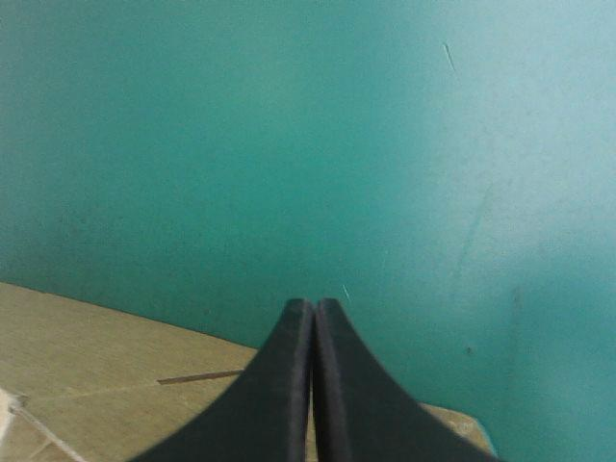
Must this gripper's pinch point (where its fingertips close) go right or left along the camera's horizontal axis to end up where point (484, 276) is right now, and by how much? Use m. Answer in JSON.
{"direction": "right", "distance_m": 0.092}

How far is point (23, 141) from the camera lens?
47.9 cm

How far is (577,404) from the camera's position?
22.6 centimetres

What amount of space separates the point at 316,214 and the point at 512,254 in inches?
4.67

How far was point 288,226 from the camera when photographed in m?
0.318

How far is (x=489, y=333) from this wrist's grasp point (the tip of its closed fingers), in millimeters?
158

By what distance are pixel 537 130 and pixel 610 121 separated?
0.031 m

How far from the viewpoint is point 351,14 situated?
30.7cm

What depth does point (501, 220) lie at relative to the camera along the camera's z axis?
9.80 inches

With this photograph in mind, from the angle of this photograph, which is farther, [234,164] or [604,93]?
[234,164]

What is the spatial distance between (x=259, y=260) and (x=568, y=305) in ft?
0.607

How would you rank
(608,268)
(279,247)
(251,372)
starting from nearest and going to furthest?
(251,372)
(608,268)
(279,247)

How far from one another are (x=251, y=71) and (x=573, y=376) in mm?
270

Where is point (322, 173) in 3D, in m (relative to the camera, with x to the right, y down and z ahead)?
(0.010, -0.023, 0.307)

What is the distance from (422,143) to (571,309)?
114 millimetres

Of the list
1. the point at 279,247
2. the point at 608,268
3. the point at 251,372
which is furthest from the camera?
the point at 279,247

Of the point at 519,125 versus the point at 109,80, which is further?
the point at 109,80

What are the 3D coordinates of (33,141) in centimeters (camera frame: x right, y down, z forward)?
(-26.8, -6.5, 47.0)

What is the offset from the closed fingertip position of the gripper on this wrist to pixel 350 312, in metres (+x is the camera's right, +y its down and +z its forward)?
(0.025, 0.031, 0.166)

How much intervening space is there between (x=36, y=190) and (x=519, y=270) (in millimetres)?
429

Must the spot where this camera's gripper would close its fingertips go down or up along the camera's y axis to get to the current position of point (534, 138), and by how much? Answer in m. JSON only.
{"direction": "up", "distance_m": 0.068}

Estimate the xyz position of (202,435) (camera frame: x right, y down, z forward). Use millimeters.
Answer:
(-14, 30, 64)

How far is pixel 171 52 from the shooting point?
38.3cm

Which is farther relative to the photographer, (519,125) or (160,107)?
(160,107)

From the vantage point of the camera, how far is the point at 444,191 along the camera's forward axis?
0.871ft

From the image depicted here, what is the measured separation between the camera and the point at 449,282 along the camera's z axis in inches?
10.20

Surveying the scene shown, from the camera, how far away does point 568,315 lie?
231 mm
